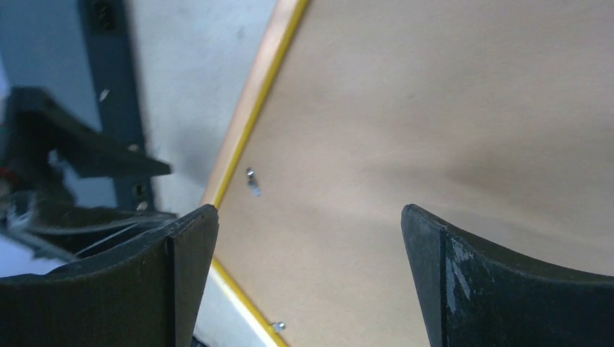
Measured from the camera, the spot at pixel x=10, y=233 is 194 mm away.
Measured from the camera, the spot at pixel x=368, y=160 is 196 mm away.
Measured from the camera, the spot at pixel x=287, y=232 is 252 mm away.
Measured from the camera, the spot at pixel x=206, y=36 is 256 mm away.
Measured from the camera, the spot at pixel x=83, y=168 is 256 mm away.
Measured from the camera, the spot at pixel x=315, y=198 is 227 mm away.
